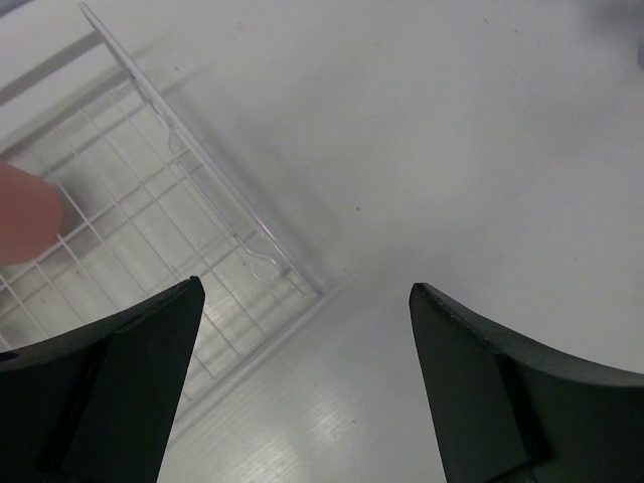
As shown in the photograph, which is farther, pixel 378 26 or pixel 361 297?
pixel 378 26

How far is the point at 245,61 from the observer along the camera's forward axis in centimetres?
41.3

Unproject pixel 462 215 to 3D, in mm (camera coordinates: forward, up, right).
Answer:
(409, 29, 147)

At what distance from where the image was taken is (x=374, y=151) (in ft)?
1.348

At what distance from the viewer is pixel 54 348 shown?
0.082 m

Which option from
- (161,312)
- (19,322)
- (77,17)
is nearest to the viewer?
(161,312)

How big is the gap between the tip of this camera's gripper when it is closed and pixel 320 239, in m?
0.243

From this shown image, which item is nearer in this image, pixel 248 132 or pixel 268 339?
pixel 268 339

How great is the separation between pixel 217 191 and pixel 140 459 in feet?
1.027

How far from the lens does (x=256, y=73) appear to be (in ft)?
1.353

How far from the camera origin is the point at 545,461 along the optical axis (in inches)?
2.55

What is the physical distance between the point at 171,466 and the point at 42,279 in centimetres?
20.8

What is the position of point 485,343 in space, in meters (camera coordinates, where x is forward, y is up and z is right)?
(0.087, -0.022, 0.037)

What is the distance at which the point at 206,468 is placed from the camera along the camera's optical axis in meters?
0.350

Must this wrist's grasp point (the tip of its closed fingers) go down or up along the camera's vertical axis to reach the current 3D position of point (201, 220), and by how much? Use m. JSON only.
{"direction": "up", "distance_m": 0.040}

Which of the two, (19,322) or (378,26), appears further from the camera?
(378,26)

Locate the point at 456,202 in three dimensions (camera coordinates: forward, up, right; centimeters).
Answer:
(41.0, 4.3, 14.2)

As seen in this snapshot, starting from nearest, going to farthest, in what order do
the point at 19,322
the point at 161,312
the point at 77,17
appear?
the point at 161,312, the point at 19,322, the point at 77,17

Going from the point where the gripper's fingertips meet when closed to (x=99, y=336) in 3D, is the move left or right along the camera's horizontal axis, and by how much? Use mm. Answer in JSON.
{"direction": "left", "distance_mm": 44}

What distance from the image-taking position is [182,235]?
379mm

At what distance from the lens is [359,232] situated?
0.396 meters

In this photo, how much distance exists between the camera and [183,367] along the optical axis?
0.133 m

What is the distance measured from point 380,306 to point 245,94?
258 mm

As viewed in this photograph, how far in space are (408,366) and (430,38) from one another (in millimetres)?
356

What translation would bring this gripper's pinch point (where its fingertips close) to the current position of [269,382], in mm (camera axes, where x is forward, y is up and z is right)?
(217, -112, -42)

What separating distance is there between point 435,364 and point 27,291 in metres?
0.387

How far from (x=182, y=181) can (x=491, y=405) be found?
1.195 feet
